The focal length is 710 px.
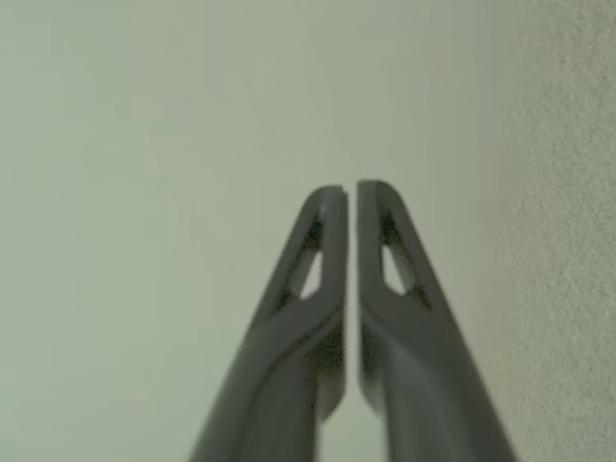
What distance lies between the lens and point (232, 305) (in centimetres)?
99.0

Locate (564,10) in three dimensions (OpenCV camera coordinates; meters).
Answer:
(0.119, -0.101, 0.317)

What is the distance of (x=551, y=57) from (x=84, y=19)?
0.532m

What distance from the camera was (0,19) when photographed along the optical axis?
71.4 cm

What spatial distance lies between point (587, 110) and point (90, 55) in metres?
0.583

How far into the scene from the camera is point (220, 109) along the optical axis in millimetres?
790

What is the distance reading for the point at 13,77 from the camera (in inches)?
29.78

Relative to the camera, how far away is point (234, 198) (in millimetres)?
871

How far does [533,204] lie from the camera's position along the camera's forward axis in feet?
1.246

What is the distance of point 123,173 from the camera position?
844 millimetres

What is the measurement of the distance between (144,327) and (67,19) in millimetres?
457

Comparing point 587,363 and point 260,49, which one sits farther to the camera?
point 260,49

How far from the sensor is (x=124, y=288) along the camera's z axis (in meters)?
0.964

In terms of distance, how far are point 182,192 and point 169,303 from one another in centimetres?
18.9

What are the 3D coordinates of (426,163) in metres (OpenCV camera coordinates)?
(0.143, -0.080, 0.846)

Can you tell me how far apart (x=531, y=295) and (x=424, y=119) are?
1.457 feet

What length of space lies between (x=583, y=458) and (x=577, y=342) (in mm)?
54

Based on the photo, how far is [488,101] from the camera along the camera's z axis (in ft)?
2.579

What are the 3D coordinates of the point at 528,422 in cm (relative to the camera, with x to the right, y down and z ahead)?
(12.6, 10.8, 41.7)
